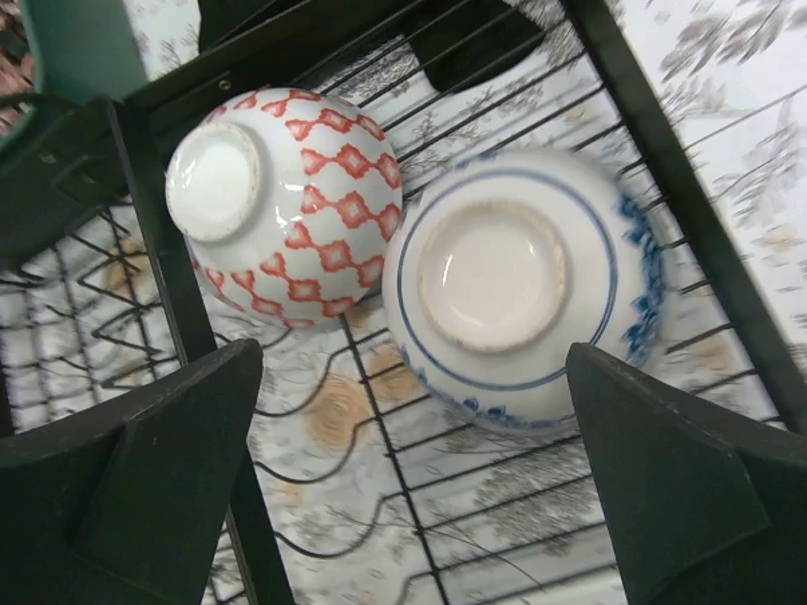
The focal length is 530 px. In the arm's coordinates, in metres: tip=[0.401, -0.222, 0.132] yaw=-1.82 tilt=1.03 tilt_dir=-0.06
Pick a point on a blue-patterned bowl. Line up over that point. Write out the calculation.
Blue-patterned bowl: at (517, 280)
Spot straight below the gripper: (438, 355)
Error right in the picture ~ 0.027 m
Error up in the picture ~ 0.023 m
Picture right, in the arm's axes = (cos(yaw), sin(yaw)) = (cos(-1.82), sin(-1.82)) = (-0.247, -0.969)
Picture up, in the arm's axes = (-sin(yaw), cos(yaw)) = (0.969, -0.247)
Move = error right * picture right + error up * picture up = 0.027 * (-0.247, -0.969) + 0.023 * (0.969, -0.247) = (0.016, -0.032) m
Goal = tip + move = (0.401, -0.222) + (0.016, -0.032) = (0.417, -0.254) m
Distance to move = sqrt(0.016**2 + (-0.032)**2) = 0.036 m
Already lined up (within 0.02 m)? 0.036 >= 0.02, so no
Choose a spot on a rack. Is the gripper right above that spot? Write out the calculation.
Rack: at (671, 165)
Spot straight below the gripper: (438, 355)
Error right in the picture ~ 0.078 m
Error up in the picture ~ 0.069 m
Picture right, in the arm's axes = (cos(yaw), sin(yaw)) = (cos(-1.82), sin(-1.82)) = (-0.247, -0.969)
Picture up, in the arm's axes = (-sin(yaw), cos(yaw)) = (0.969, -0.247)
Move = error right * picture right + error up * picture up = 0.078 * (-0.247, -0.969) + 0.069 * (0.969, -0.247) = (0.048, -0.093) m
Goal = tip + move = (0.401, -0.222) + (0.048, -0.093) = (0.449, -0.315) m
Distance to move = sqrt(0.048**2 + (-0.093)**2) = 0.105 m
Lined up (within 0.02 m)? 0.105 >= 0.02, so no
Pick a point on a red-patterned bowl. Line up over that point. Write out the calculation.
Red-patterned bowl: at (288, 200)
Spot straight below the gripper: (438, 355)
Error right in the picture ~ -0.064 m
Error up in the picture ~ 0.061 m
Picture right, in the arm's axes = (cos(yaw), sin(yaw)) = (cos(-1.82), sin(-1.82)) = (-0.247, -0.969)
Picture up, in the arm's axes = (-sin(yaw), cos(yaw)) = (0.969, -0.247)
Move = error right * picture right + error up * picture up = -0.064 * (-0.247, -0.969) + 0.061 * (0.969, -0.247) = (0.075, 0.047) m
Goal = tip + move = (0.401, -0.222) + (0.075, 0.047) = (0.476, -0.175) m
Distance to move = sqrt(0.075**2 + 0.047**2) = 0.089 m
Already lined up (within 0.02 m)? 0.089 >= 0.02, so no
